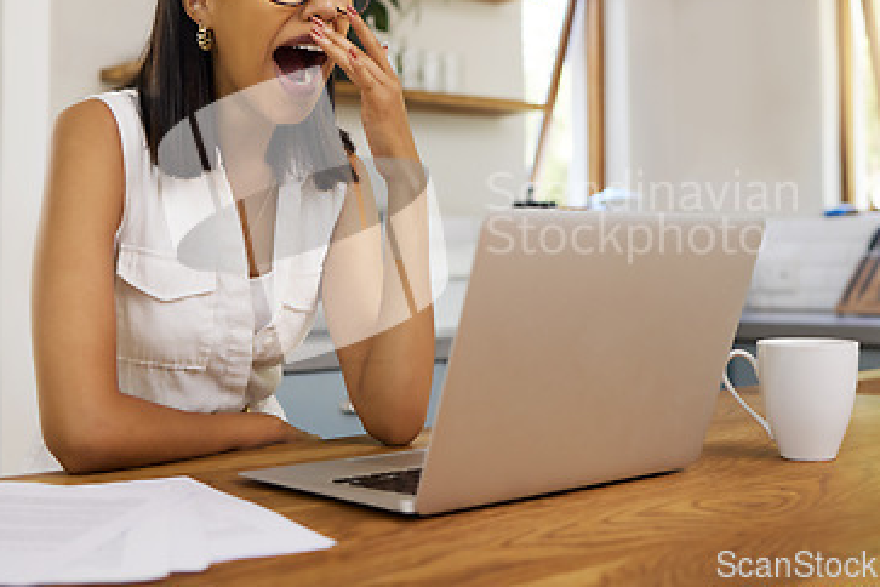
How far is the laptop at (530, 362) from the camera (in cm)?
86.0
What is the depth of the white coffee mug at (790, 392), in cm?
106.1
